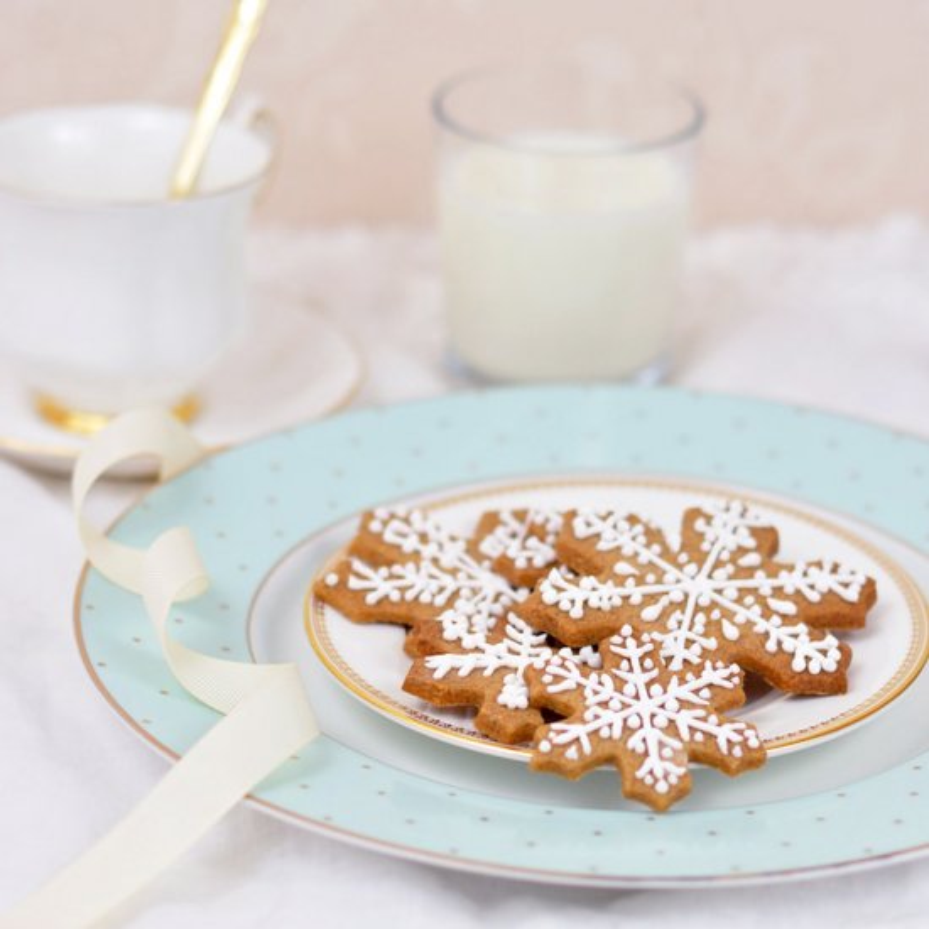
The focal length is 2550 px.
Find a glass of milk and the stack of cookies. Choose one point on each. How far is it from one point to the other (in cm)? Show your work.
Glass of milk: at (561, 218), depth ≈ 81.2 cm
Stack of cookies: at (603, 632), depth ≈ 63.9 cm
Offset across the image ≈ 12.0 cm
Depth offset = 81.2 - 63.9 = 17.3 cm
Distance = √(offset across the image² + depth offset²) = √(12.0² + 17.3²) = 21.1 cm
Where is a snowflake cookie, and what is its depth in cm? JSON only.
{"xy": [705, 597], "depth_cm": 65.0}
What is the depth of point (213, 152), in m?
0.804
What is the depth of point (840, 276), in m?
0.944
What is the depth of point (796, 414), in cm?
76.3
